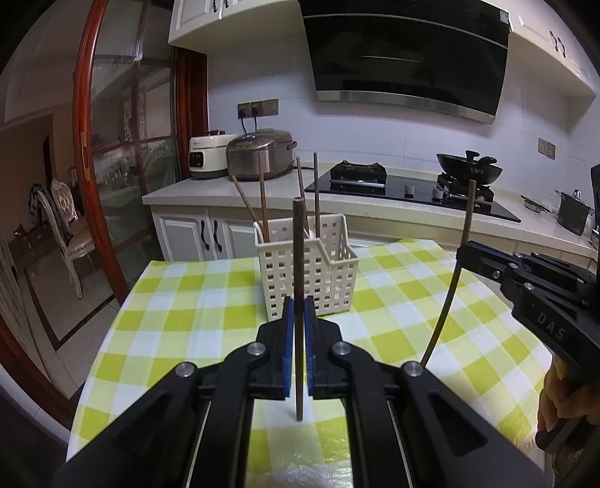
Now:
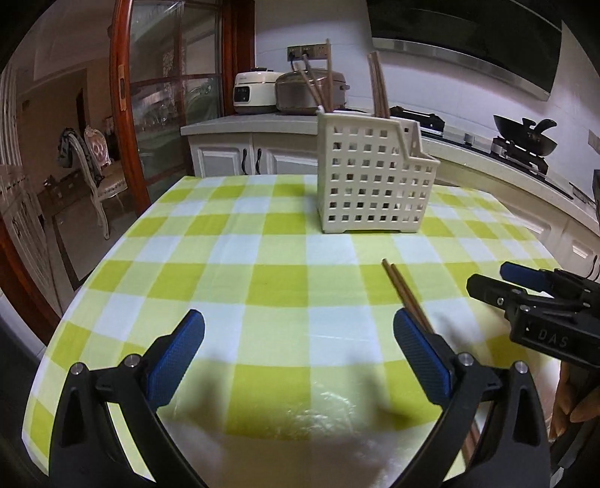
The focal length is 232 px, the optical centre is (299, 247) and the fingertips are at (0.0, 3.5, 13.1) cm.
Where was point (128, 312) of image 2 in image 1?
[134, 397]
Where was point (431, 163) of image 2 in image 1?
[352, 261]
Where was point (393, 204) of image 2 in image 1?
[323, 297]
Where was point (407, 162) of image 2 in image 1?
[330, 266]
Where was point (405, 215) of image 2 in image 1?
[335, 301]
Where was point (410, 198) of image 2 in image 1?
[337, 290]
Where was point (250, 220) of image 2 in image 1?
[212, 315]
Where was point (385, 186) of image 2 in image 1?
[314, 286]
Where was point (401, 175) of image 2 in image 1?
[327, 276]
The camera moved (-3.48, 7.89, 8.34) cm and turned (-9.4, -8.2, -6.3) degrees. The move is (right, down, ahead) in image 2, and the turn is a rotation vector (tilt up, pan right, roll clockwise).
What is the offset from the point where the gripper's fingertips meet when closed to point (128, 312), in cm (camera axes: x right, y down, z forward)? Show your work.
Match in image 1: (134, 397)
Lens distortion: too large to triangulate
Depth ≈ 18.4 cm
Right of the camera ≈ -17.6 cm
Down from the camera ≈ 6.7 cm
From the fingertips = (right, down, depth) - fingertips = (-17.6, 6.7, 18.4) - (0.0, 3.5, 13.1) = (-17.6, 3.2, 5.3) cm
Between the fingers? no
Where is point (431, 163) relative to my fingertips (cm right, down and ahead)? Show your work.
Match in image 1: (352, 261)
Lens distortion: too large to triangulate
Depth ≈ 23.0 cm
Right of the camera ≈ 15.8 cm
Down from the camera ≈ -10.0 cm
From the fingertips = (right, down, depth) - fingertips = (15.8, -10.0, 23.0) - (0.0, 3.5, 13.1) = (15.8, -13.5, 9.9) cm
Between the fingers? no
